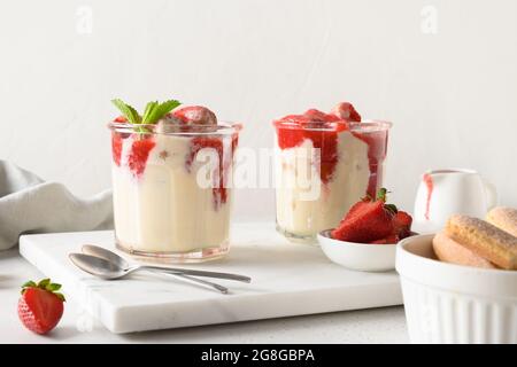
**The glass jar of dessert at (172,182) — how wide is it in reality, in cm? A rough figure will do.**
Just about 8 centimetres.

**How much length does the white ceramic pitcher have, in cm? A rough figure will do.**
Roughly 7 centimetres at its longest.

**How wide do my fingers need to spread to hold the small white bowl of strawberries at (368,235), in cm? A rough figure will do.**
Around 6 centimetres, I'd say.

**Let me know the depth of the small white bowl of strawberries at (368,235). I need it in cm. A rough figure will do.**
Looks like 89 centimetres.

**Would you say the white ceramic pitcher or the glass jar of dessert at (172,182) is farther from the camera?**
Probably the white ceramic pitcher.

